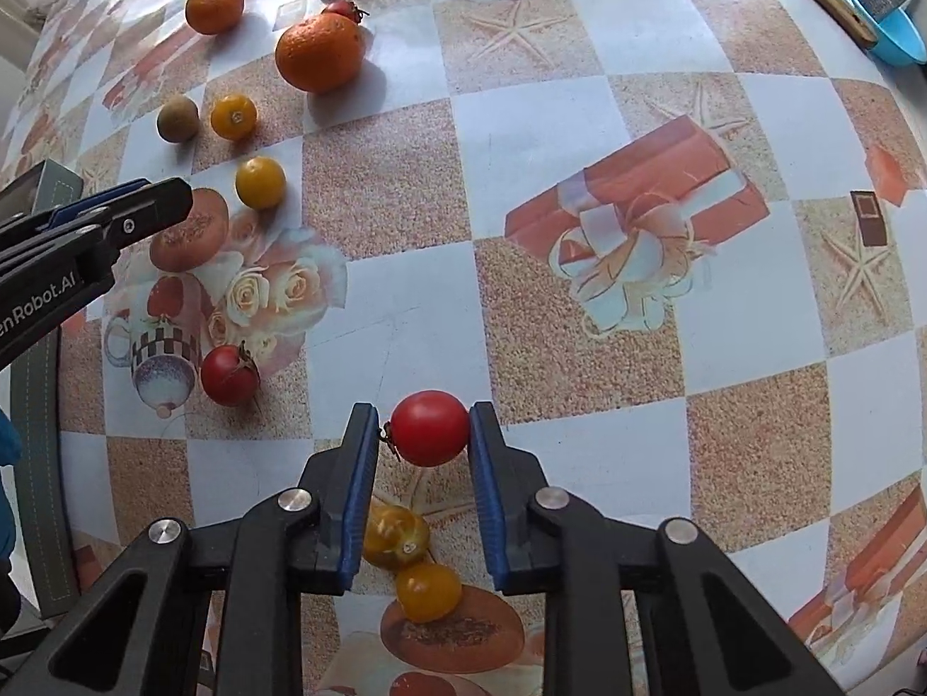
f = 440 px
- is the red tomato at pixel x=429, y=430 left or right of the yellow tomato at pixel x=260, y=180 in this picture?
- Right
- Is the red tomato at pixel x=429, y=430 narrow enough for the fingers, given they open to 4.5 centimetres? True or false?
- True
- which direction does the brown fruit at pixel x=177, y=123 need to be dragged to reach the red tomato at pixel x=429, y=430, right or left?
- Right
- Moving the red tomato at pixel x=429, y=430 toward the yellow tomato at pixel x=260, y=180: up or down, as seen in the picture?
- Up
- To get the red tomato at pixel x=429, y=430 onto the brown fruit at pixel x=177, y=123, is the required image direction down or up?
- Up
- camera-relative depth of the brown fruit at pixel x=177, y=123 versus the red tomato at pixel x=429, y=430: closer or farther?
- Farther
